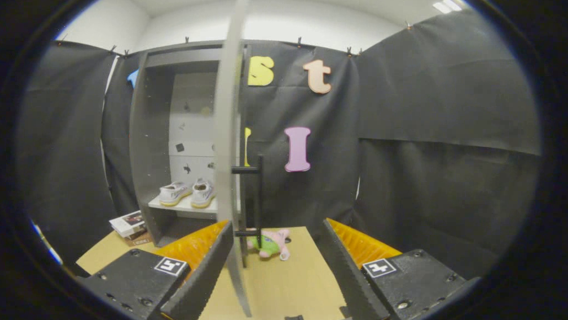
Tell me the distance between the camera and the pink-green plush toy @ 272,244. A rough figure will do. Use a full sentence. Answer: The range from the camera to the pink-green plush toy @ 272,244 is 712 millimeters.
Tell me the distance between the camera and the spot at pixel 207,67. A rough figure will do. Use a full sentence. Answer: The range from the camera to the spot at pixel 207,67 is 569 millimeters.
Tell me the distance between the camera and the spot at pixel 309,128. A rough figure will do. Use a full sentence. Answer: The range from the camera to the spot at pixel 309,128 is 1111 millimeters.
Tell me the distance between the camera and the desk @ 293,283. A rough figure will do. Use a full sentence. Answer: The range from the camera to the desk @ 293,283 is 533 millimeters.
